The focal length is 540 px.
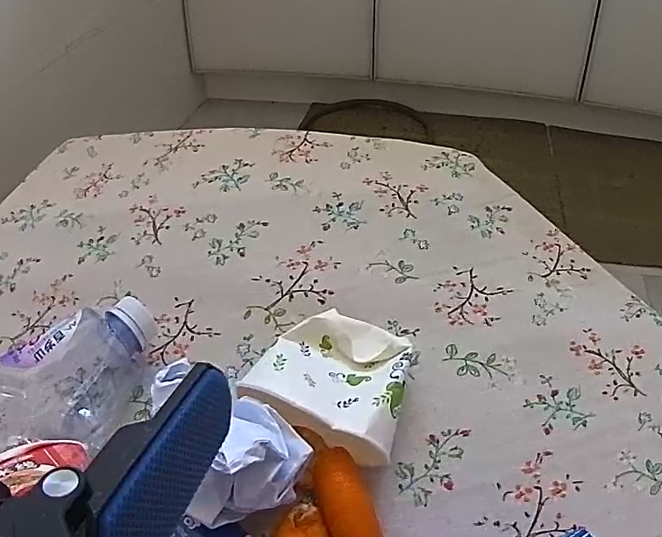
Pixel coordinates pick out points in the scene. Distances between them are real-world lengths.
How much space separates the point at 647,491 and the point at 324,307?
0.232 m

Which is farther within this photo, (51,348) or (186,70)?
(186,70)

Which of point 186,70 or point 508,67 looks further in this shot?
point 186,70

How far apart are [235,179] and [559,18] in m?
0.700

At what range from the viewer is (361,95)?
1.060m

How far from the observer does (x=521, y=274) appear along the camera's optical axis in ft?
1.232

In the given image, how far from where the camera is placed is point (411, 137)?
1.000 m

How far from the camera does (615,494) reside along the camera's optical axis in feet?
0.812

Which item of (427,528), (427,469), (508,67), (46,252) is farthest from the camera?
(508,67)

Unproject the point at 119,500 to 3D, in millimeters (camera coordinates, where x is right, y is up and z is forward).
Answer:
(-34, -35, 73)

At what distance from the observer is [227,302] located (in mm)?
371

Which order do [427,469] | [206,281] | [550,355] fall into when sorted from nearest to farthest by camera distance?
[427,469] < [550,355] < [206,281]

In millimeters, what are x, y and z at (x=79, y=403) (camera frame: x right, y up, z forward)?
(-152, -81, 290)

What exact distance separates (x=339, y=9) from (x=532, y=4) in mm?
353

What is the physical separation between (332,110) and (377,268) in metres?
0.763

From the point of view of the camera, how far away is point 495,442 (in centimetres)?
28.4

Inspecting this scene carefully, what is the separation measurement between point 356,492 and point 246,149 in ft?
1.102

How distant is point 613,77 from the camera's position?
34.12 inches

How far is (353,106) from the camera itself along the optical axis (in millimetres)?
1075

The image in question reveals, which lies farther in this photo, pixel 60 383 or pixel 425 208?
pixel 425 208

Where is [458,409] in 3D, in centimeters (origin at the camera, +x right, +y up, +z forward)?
(7.1, -8.3, 30.3)

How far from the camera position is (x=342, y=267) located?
0.386 m

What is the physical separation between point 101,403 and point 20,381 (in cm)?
5.3
